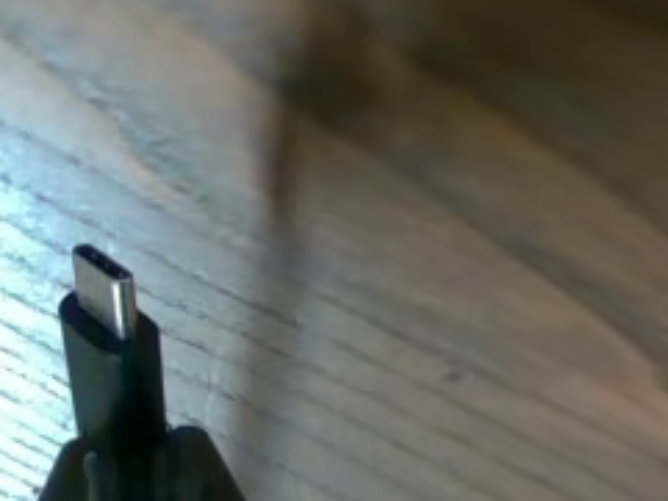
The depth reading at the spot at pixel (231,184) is 5 inches.
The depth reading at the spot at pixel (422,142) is 5 inches.
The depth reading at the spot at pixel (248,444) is 6 inches.
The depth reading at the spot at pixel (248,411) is 6 inches.
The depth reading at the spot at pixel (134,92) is 5 inches.
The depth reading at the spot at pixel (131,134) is 5 inches.
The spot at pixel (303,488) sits 6 inches from the camera.
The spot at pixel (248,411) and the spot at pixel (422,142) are 2 inches apart.
